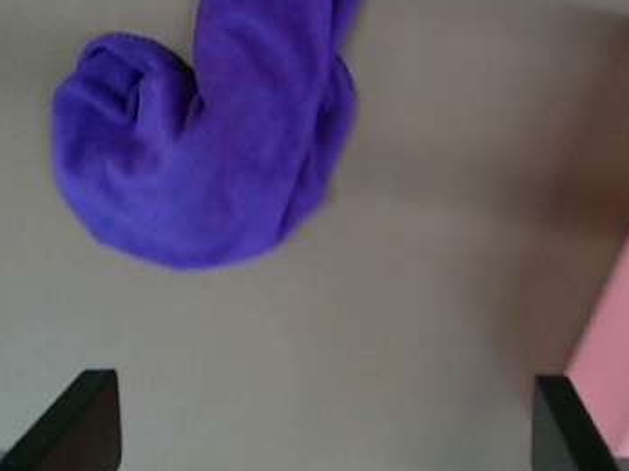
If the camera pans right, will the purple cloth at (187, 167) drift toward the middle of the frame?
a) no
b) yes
a
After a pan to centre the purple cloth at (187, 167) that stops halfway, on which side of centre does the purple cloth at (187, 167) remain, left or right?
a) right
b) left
b
